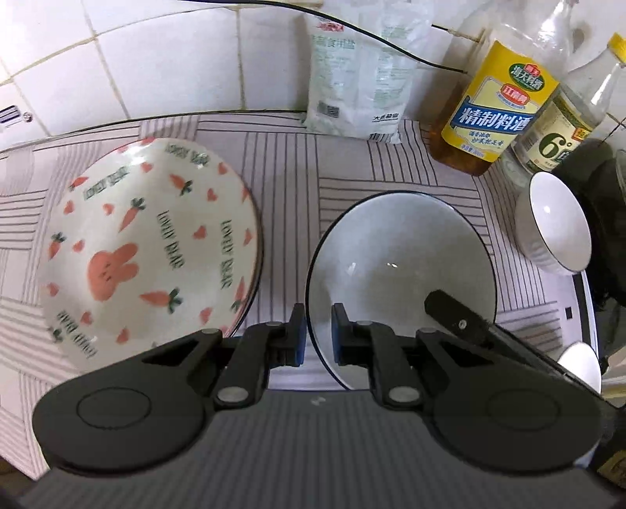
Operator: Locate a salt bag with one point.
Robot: (356,78)
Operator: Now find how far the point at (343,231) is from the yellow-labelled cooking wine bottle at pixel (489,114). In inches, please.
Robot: roughly 7.7 inches
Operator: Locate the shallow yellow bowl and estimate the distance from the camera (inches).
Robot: There isn't a shallow yellow bowl in this view.
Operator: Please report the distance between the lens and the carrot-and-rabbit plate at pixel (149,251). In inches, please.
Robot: 8.2 inches.
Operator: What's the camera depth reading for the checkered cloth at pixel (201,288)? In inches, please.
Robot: I can't tell, because I don't see any checkered cloth.
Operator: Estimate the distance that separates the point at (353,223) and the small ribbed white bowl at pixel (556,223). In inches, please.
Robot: 11.4 inches
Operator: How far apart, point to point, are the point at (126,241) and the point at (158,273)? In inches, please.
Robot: Close to 1.8 inches.
